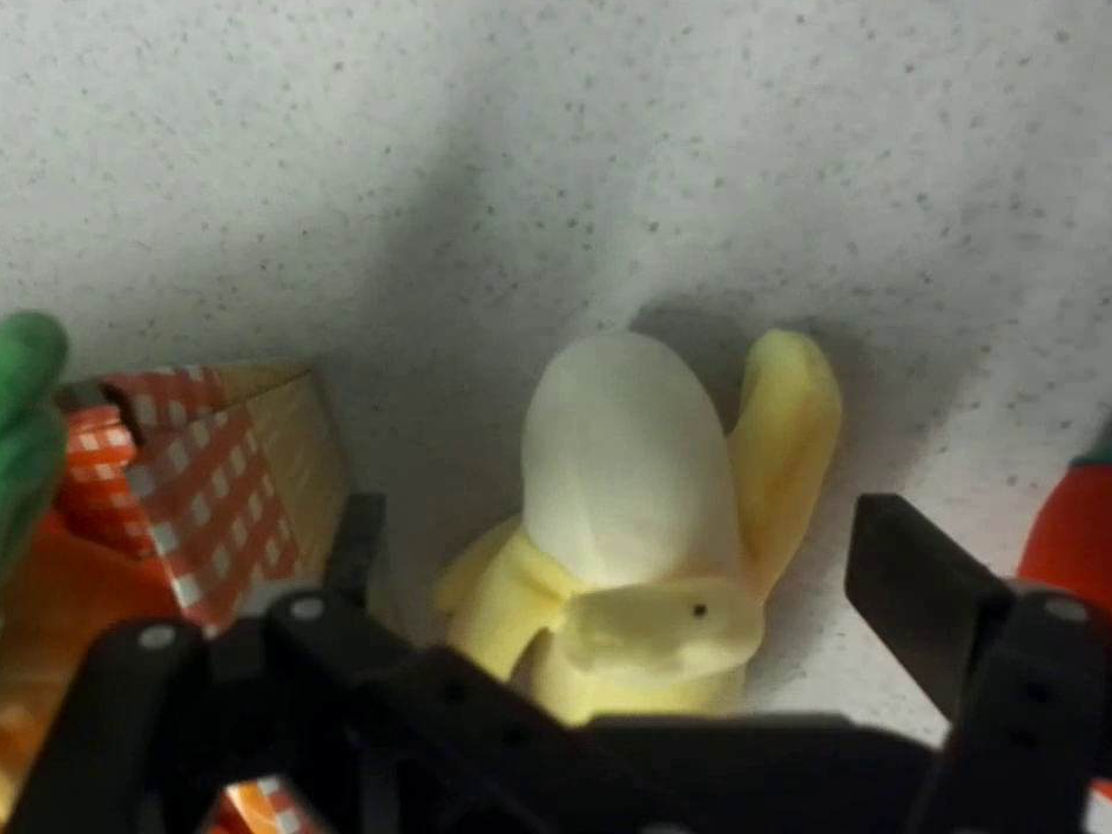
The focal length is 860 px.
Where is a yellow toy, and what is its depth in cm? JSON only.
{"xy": [640, 556], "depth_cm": 16.9}
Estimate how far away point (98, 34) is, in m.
0.223
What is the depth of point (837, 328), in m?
0.195
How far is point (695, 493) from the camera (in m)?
0.171
